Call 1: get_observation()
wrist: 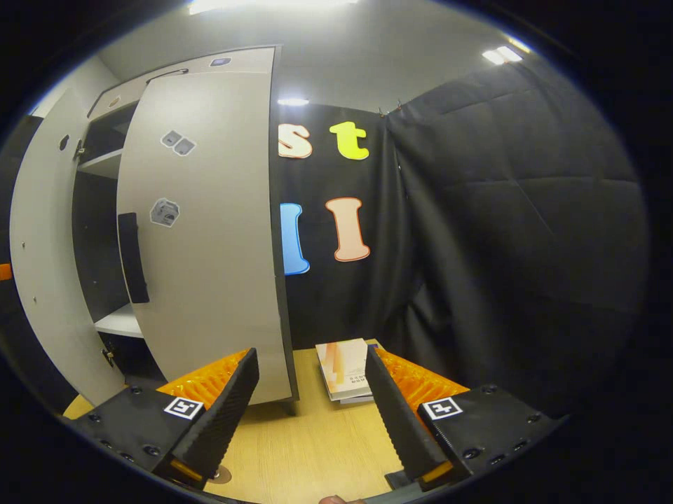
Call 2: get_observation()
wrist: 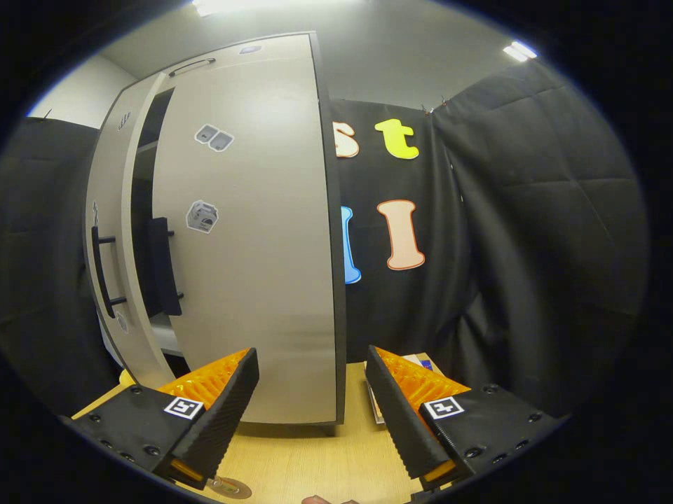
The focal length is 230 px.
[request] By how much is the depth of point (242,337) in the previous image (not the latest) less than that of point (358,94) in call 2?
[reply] 56.3 cm
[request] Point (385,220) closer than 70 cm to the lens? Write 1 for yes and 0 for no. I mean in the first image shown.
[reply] 0
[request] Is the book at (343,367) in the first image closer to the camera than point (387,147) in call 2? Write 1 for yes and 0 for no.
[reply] 1
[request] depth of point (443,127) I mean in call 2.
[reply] 87.1 cm
